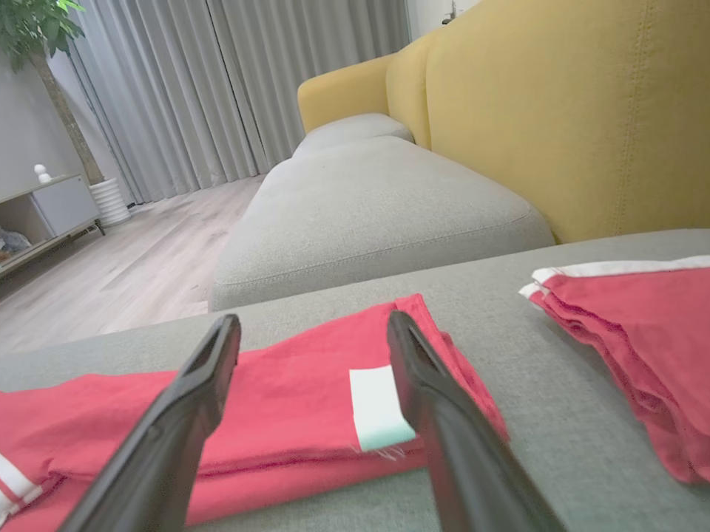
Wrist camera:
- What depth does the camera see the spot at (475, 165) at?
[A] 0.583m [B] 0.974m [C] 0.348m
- [B] 0.974m
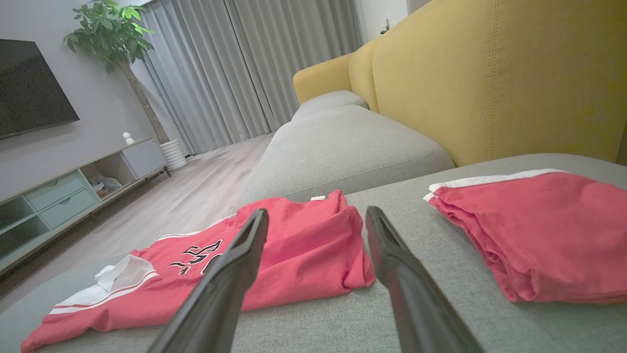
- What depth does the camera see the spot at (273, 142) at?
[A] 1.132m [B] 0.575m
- [A] 1.132m
